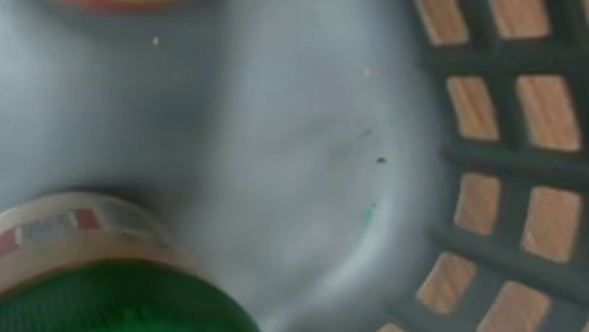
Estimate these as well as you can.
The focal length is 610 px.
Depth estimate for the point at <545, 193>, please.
16 cm.

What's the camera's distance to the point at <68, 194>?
15 cm.

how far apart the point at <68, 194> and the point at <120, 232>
4 cm.

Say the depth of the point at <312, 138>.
18 cm.

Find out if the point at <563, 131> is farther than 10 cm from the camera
Yes.

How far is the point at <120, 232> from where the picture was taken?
12 cm.

